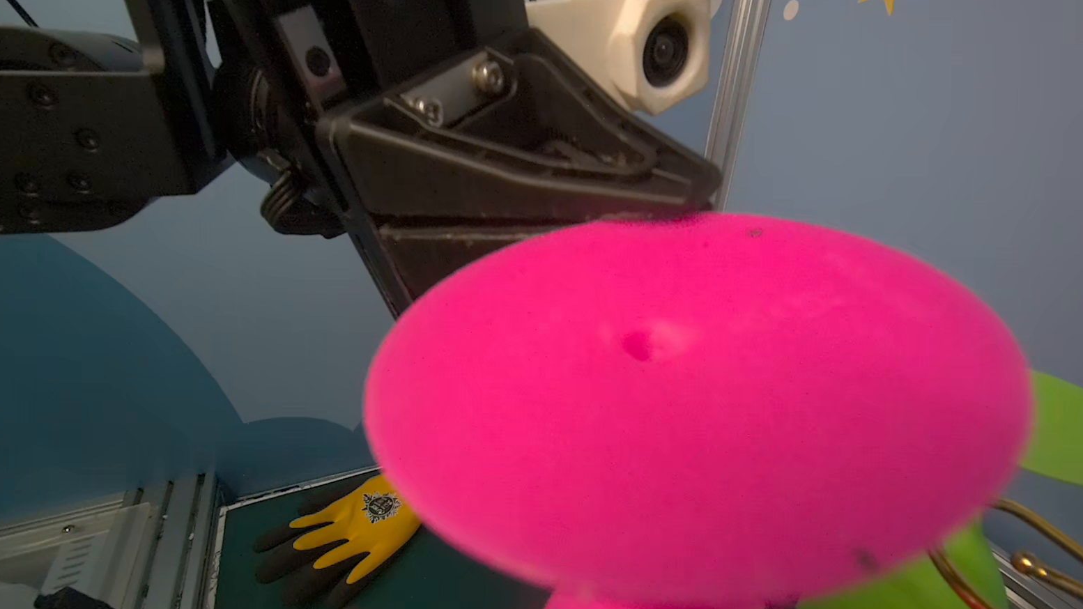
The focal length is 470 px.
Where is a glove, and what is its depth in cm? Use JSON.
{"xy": [338, 541], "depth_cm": 50.1}
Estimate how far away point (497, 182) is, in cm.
10.3
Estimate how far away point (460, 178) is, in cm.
10.5
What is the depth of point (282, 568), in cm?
46.2
